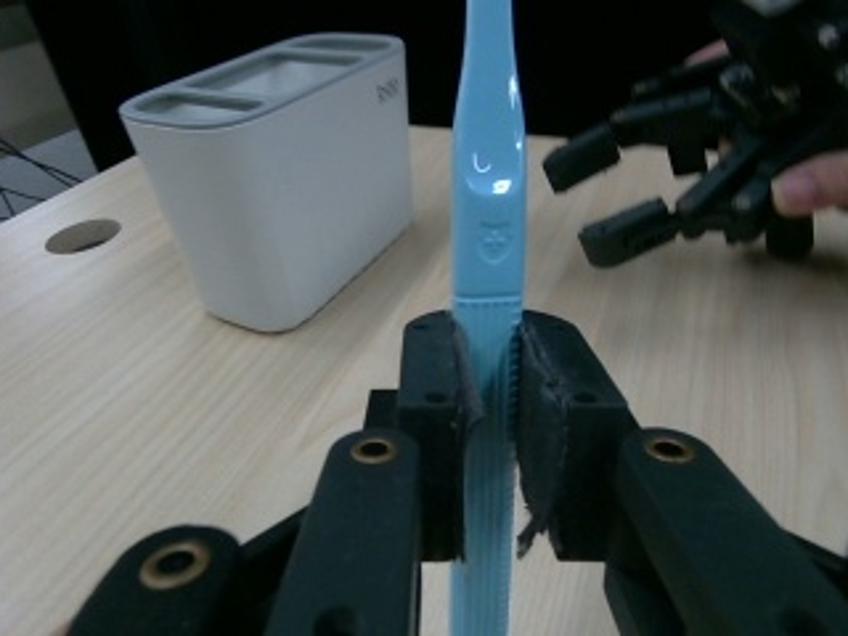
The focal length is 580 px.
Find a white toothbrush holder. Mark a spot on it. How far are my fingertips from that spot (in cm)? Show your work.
Where the fingertips would meet: pixel (489, 356), depth ≈ 11.4 cm
White toothbrush holder: pixel (279, 173), depth ≈ 25.4 cm
Forward = object depth - fingertip depth = 25.4 - 11.4 = 14.0 cm
Right of the fingertips ≈ -8.1 cm
Down from the fingertips ≈ -7.1 cm
Straight-line distance = sqrt(forward^2 + right^2 + down^2) = sqrt(14.0^2 + (-8.1)^2 + (-7.1)^2) = 17.7 cm
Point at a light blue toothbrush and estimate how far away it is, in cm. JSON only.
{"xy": [488, 215], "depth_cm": 8.5}
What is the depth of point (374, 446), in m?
0.067
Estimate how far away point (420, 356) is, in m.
0.082
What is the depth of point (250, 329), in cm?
30.5
